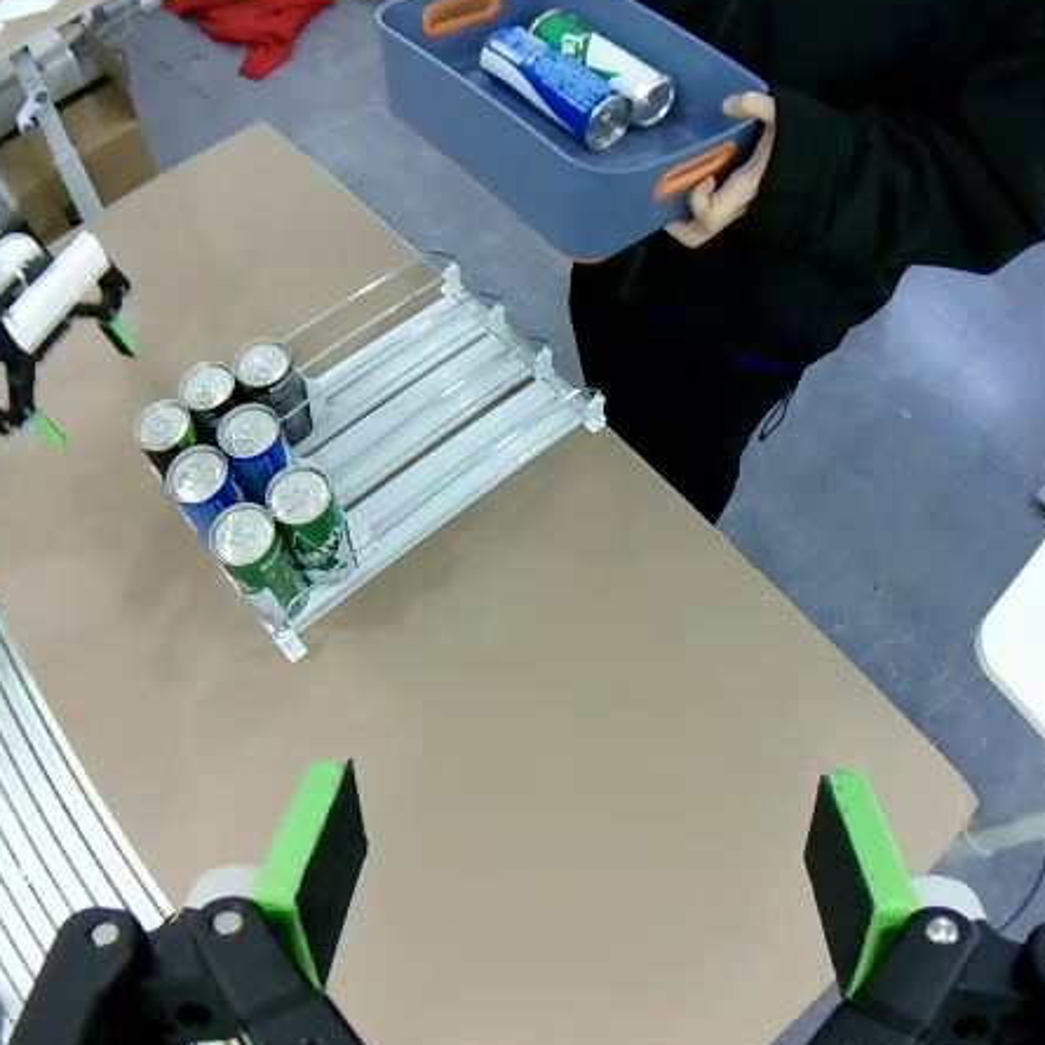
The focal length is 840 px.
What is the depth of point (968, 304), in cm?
213.8
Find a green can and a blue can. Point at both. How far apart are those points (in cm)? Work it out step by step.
Green can: at (299, 496), depth ≈ 62.1 cm
Blue can: at (560, 85), depth ≈ 58.4 cm
Gap across the image ≈ 37.6 cm
Depth gap = 62.1 − 58.4 = 3.7 cm
Distance = √(gap across the image² + depth gap²) = √(37.6² + 3.7²) = 37.8 cm
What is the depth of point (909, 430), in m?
1.939
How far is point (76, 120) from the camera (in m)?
1.697
